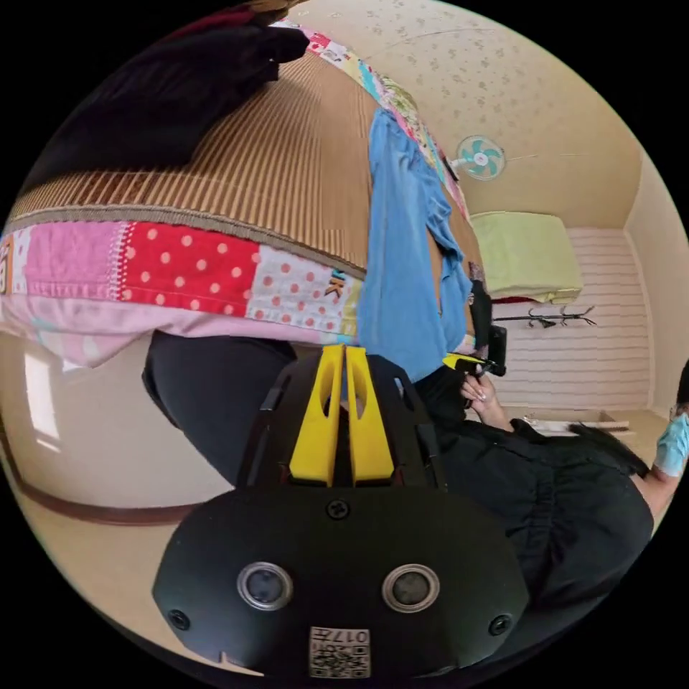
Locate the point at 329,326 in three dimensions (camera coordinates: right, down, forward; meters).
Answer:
(-0.028, -0.038, 0.289)

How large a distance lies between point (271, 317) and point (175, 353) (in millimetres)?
116

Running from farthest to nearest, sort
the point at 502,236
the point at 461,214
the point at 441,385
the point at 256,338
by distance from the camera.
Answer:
the point at 502,236 → the point at 461,214 → the point at 441,385 → the point at 256,338

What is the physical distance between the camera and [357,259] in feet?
0.921

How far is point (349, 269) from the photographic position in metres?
0.270

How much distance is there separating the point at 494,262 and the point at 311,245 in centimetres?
232.1

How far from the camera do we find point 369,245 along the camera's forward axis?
301 millimetres

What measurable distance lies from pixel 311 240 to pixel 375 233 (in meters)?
0.139

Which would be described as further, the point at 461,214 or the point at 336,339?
the point at 461,214

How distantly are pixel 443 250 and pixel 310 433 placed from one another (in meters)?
0.748

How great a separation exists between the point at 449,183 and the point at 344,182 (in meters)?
1.301

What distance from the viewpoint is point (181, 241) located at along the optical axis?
0.130 meters

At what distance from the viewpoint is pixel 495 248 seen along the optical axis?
5.456ft

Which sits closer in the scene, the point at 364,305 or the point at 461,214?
the point at 364,305

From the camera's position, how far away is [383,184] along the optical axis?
13.18 inches

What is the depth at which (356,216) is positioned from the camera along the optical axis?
286 millimetres

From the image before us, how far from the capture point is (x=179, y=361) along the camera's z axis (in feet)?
0.544

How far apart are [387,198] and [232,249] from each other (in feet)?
1.124

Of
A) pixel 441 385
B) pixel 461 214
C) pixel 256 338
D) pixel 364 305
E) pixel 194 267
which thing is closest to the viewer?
pixel 194 267

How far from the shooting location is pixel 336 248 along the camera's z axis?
0.252 meters

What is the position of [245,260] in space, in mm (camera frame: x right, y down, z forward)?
(-104, -93, 178)

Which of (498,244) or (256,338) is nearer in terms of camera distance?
(256,338)

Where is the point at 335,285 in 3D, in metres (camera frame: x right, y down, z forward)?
(-0.018, -0.092, 0.267)
